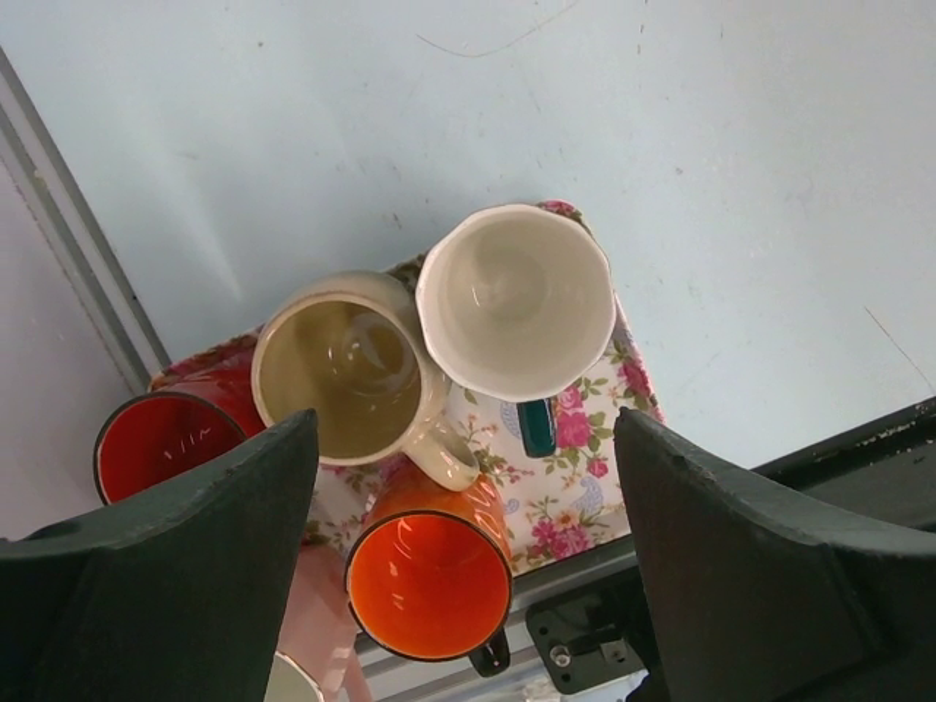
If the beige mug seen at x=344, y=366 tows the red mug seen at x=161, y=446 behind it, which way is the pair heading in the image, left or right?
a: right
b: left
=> a: right
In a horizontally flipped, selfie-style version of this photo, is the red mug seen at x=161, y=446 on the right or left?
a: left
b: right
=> b: right
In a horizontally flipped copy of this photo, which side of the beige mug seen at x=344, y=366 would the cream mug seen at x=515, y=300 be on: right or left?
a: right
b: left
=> b: left
